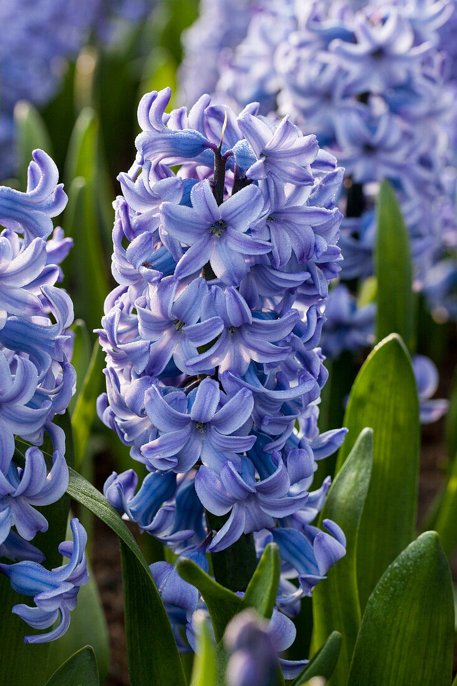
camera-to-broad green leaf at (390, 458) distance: 34.5 cm
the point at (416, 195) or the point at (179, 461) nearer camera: The point at (179, 461)
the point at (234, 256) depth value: 25.8 cm
